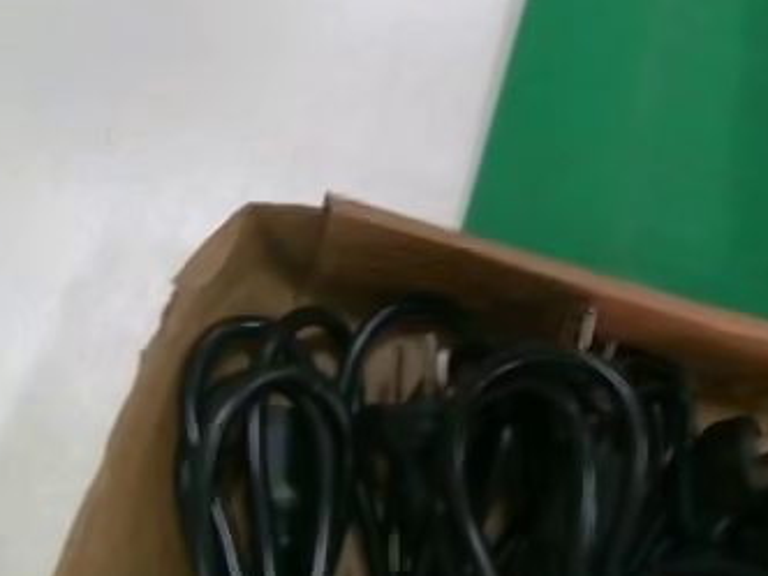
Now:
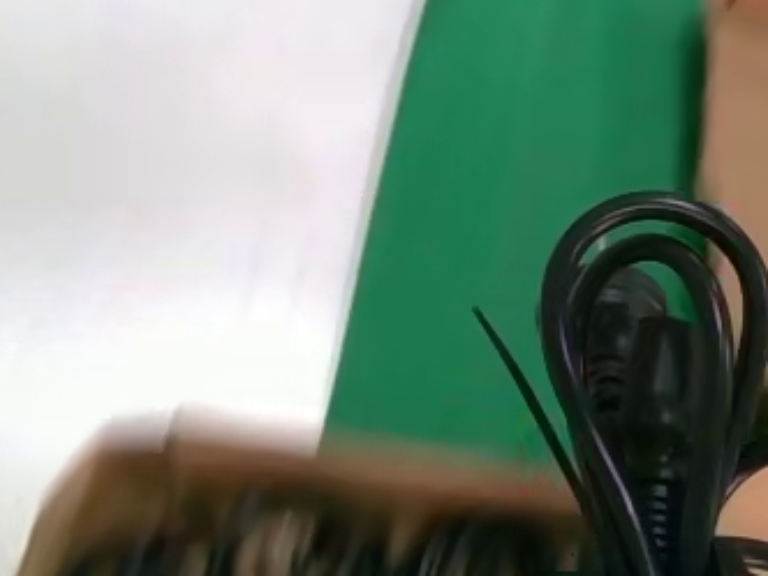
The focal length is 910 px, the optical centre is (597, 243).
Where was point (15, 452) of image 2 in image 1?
[139, 223]
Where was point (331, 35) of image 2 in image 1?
out of view
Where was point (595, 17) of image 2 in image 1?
out of view
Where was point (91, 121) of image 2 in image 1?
out of view
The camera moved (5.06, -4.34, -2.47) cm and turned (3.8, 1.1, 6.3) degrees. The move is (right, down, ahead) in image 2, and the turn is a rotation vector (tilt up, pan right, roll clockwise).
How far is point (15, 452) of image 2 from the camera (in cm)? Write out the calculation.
Same point in image 1: (139, 223)
Lens distortion: too large to triangulate
Depth by eye ~ 31.5 cm
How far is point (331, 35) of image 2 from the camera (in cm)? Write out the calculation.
Same point in image 1: out of view, so can't triangulate
Depth by eye ~ 43.5 cm
